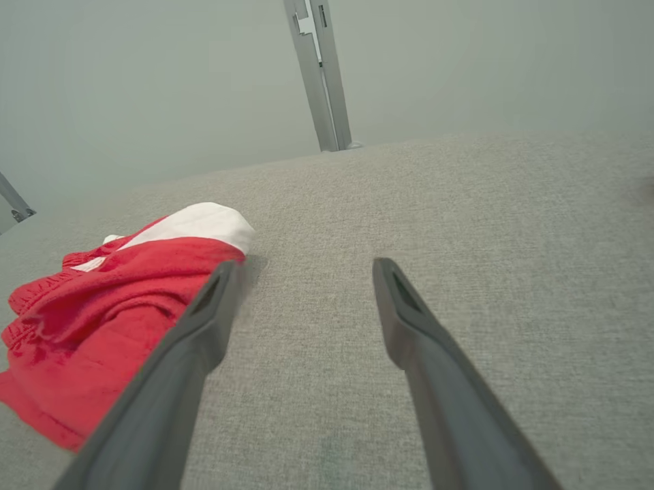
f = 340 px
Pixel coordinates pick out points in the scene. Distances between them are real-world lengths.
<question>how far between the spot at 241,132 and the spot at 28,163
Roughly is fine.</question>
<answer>66 cm.</answer>
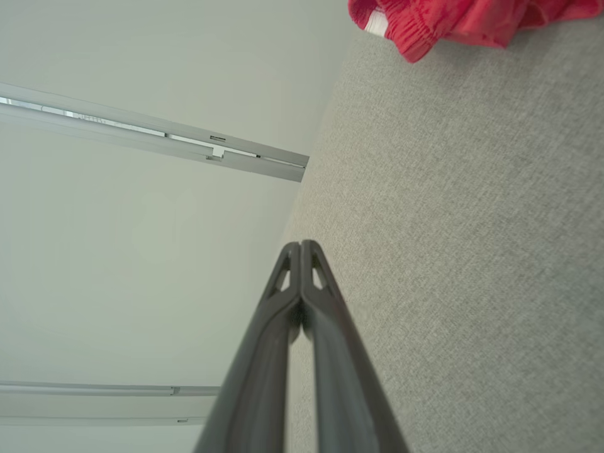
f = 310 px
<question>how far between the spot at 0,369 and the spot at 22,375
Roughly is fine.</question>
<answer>7 cm.</answer>
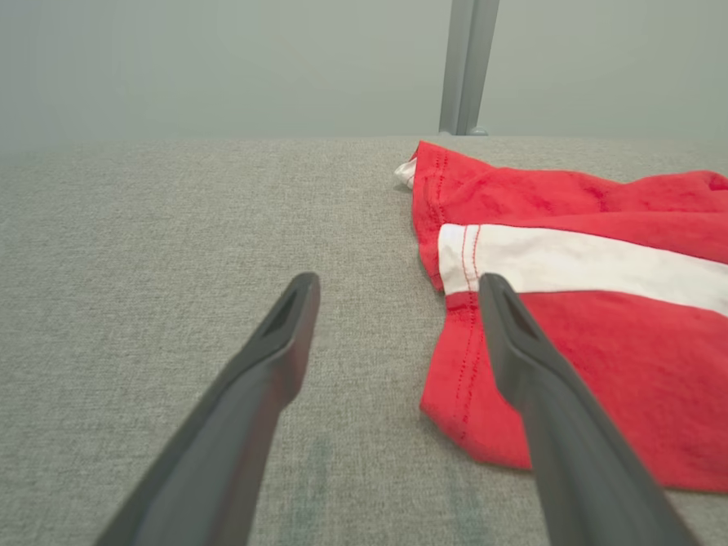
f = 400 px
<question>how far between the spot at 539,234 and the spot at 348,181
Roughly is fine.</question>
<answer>15 cm.</answer>
